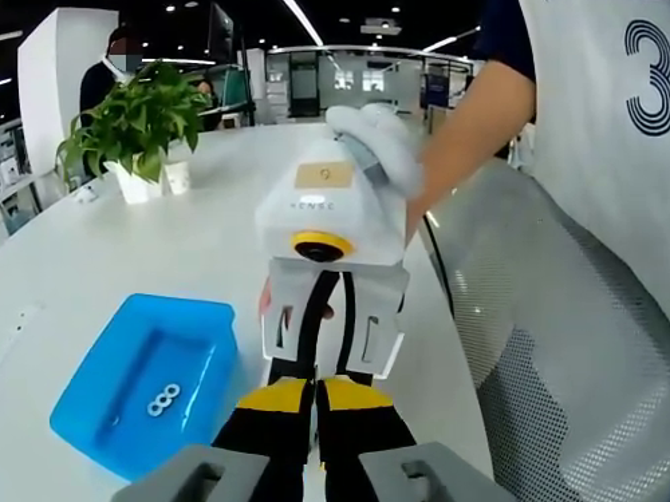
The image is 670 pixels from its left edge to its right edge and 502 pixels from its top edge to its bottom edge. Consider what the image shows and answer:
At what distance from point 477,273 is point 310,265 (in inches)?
9.73

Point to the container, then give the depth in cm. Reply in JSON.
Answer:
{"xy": [99, 391], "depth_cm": 16.0}

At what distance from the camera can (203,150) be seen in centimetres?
106.5

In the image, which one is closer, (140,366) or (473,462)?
(473,462)

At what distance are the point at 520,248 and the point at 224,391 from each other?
335 millimetres

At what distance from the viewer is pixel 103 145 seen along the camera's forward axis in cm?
41.4

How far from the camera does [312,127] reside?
1.447 metres

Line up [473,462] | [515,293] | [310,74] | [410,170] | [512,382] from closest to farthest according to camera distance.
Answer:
1. [410,170]
2. [473,462]
3. [512,382]
4. [515,293]
5. [310,74]

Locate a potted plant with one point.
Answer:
[134,130]

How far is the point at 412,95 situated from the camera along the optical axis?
4990mm

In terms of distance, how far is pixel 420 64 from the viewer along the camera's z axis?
468.3cm

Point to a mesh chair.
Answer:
[548, 372]

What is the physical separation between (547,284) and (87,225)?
2.769ft

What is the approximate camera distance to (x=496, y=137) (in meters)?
0.210

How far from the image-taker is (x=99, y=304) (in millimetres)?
279

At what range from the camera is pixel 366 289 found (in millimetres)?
164

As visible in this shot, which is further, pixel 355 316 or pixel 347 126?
pixel 355 316

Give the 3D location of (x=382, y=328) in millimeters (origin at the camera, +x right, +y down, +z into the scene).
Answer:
(28, 44, 157)

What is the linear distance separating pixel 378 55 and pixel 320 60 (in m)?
1.170

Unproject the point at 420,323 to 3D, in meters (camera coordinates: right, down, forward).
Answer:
(0.091, 0.076, 0.285)
